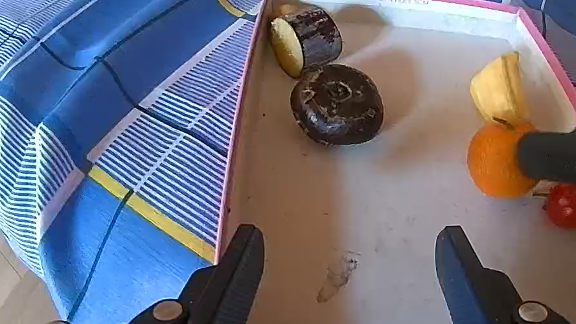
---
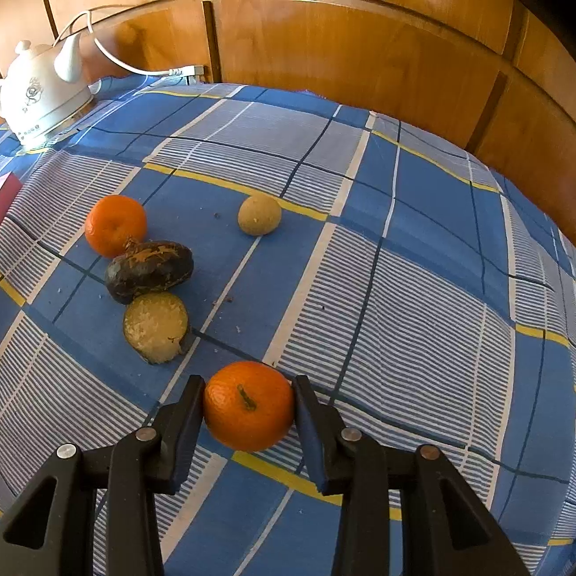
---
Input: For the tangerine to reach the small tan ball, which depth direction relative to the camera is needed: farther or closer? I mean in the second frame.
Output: farther
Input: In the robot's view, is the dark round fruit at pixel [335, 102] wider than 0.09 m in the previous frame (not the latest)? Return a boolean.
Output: false
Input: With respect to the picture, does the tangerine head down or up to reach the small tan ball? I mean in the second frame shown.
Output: up
